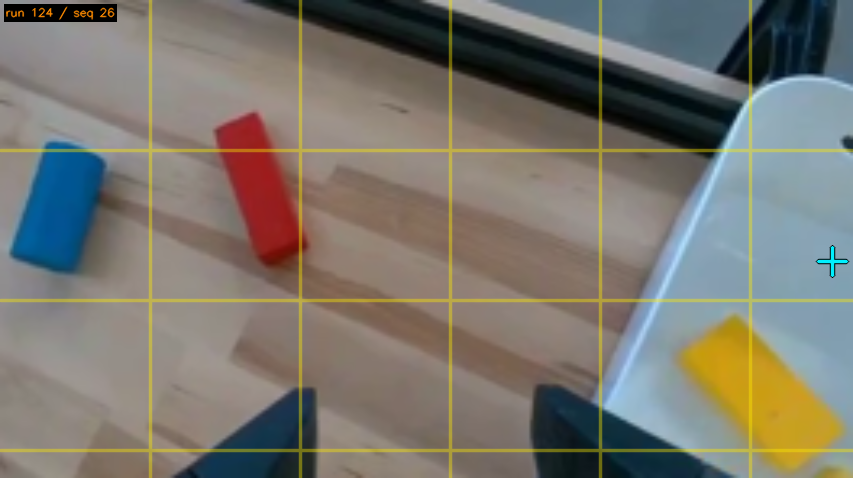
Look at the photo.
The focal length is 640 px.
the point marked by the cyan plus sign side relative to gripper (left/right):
right
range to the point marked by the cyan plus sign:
286 millimeters
